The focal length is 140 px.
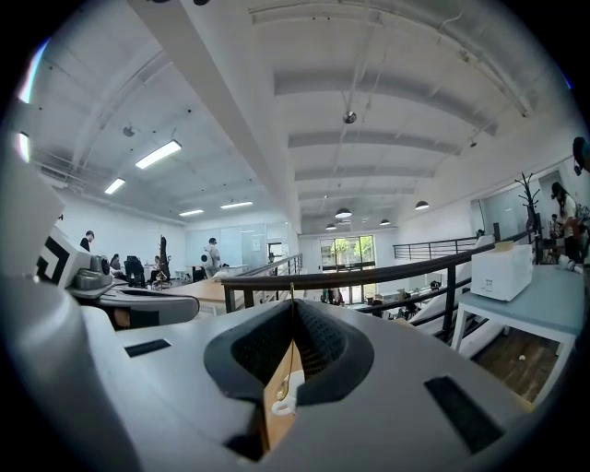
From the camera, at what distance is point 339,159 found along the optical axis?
12.016 feet

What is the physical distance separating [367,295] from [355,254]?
2.13m

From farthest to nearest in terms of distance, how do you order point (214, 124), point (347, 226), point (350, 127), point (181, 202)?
point (347, 226), point (181, 202), point (350, 127), point (214, 124)

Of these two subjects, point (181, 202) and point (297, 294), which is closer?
point (297, 294)

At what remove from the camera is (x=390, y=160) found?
354.9cm

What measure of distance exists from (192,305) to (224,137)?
3562 millimetres

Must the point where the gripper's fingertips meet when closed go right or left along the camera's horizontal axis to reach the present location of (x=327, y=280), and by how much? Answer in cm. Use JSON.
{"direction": "right", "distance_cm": 18.2}

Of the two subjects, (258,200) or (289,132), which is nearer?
(289,132)

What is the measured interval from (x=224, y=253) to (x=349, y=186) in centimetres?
551.9

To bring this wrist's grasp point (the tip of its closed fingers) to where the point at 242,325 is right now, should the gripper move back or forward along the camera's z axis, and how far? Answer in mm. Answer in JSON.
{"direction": "back", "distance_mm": 45}

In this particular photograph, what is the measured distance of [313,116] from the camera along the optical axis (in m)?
2.29

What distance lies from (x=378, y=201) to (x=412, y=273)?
239.85 inches

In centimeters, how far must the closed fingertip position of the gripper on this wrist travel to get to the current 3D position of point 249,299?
77.4

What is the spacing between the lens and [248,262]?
5169mm

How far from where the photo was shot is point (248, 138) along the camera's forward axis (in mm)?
1062

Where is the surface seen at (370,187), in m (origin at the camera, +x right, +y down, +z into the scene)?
(2.949, -1.813, 4.946)

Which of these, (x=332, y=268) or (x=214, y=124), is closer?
(x=214, y=124)

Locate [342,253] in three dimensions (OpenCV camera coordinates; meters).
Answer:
(2.233, 0.920, 6.340)

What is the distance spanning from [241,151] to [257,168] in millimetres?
333

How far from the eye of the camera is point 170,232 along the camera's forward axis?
471.9 cm

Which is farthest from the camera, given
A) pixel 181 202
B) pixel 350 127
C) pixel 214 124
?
pixel 181 202

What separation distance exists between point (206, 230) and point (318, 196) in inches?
193.95

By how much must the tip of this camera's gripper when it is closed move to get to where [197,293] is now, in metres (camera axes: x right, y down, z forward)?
(-0.977, 0.554, 1.067)

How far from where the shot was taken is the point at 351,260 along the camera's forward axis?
6.20 meters

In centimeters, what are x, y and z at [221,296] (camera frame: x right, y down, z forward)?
(-67.5, 57.8, 113.0)

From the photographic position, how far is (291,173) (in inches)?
160.47

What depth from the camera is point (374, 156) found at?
342.9 cm
